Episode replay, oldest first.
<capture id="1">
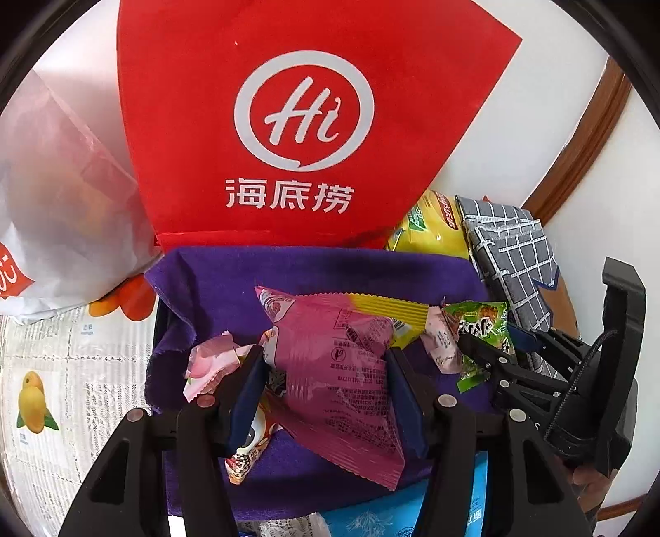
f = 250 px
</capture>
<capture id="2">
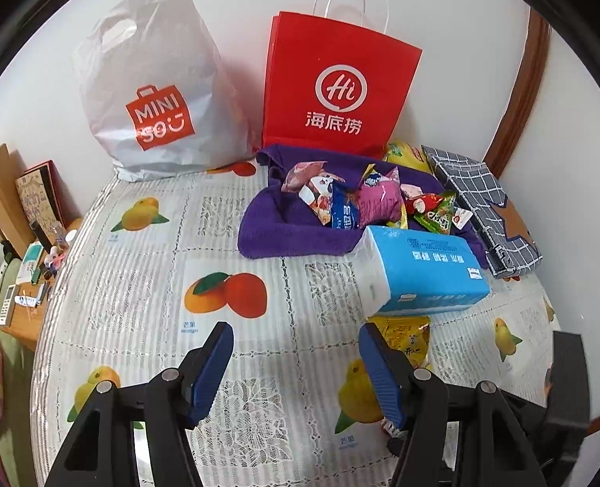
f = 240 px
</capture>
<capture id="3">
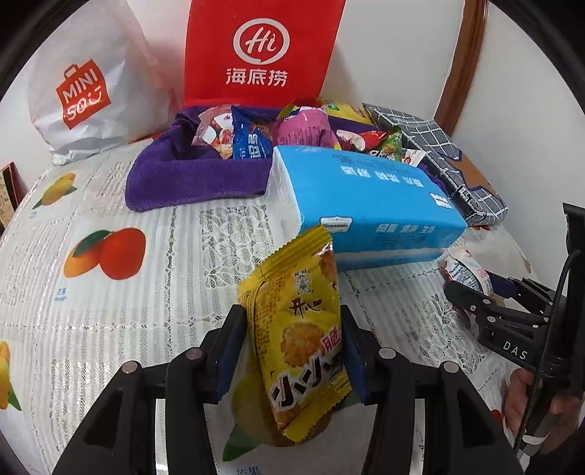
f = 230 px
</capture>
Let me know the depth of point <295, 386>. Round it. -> 8 centimeters
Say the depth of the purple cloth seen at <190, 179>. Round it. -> 16 centimeters
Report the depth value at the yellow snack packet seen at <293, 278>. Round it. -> 9 centimeters
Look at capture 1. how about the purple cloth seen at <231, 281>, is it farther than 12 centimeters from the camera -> yes
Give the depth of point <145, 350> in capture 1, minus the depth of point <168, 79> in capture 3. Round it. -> -7 centimeters
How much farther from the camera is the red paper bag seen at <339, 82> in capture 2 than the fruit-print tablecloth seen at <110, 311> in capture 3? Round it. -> 21 centimeters
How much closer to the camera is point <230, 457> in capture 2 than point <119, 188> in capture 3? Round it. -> 6 centimeters
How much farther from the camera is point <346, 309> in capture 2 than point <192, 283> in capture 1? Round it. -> 4 centimeters
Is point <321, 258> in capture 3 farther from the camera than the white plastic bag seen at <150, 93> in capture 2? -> no
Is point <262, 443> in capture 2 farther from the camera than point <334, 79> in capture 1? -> yes
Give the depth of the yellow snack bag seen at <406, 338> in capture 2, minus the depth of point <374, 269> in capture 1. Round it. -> -8 centimeters
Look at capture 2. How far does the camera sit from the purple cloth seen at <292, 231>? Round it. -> 25 centimeters
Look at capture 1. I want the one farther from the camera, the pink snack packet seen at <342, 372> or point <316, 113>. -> point <316, 113>
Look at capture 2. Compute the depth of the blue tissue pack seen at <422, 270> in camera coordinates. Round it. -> 21 centimeters
